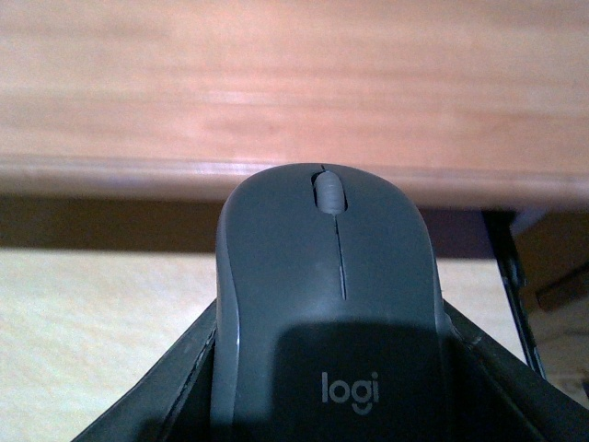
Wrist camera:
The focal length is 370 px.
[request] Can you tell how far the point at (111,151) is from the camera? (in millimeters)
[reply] 146 millimeters
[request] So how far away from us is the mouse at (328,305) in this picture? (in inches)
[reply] 2.9 inches
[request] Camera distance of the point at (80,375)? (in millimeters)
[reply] 176 millimeters
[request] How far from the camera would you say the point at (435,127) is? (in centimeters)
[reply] 16.7 centimeters
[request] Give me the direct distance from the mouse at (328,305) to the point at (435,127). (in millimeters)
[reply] 126 millimeters
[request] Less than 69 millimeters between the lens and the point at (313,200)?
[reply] nope
